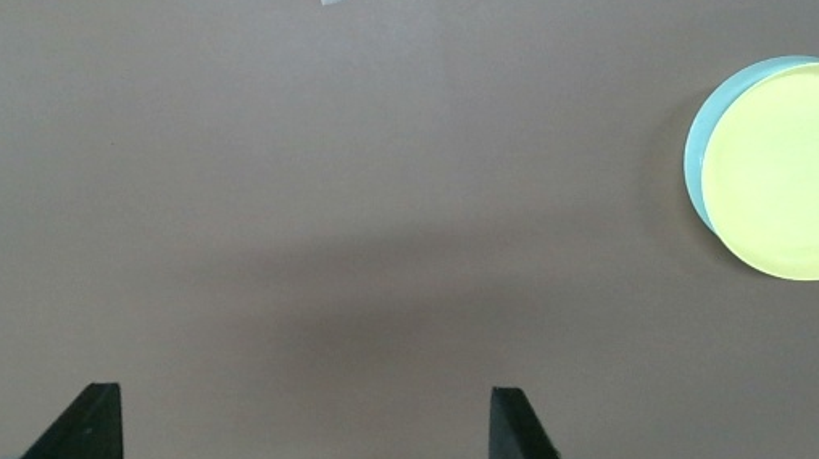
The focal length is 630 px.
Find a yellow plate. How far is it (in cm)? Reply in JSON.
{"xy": [781, 158], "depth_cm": 54.7}
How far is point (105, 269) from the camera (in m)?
0.61
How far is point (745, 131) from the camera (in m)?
0.54
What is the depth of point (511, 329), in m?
0.59
